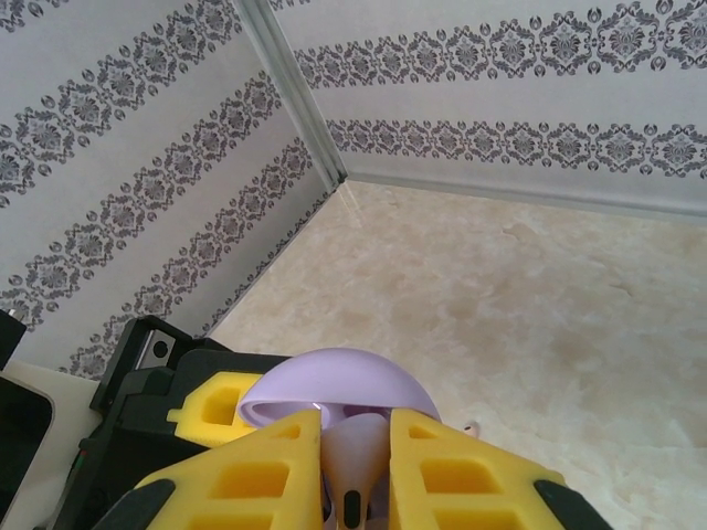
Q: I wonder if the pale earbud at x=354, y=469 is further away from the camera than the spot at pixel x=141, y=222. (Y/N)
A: N
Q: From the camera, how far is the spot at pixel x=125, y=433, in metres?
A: I'd say 0.127 m.
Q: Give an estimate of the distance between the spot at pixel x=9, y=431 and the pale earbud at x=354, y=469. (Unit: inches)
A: Roughly 3.1 in in a straight line.
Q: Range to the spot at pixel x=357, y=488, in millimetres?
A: The camera is 83 mm from the spot at pixel x=357, y=488.
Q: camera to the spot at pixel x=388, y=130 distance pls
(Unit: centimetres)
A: Its depth is about 73.9 cm.
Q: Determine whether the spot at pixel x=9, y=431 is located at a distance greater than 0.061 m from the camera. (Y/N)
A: Y
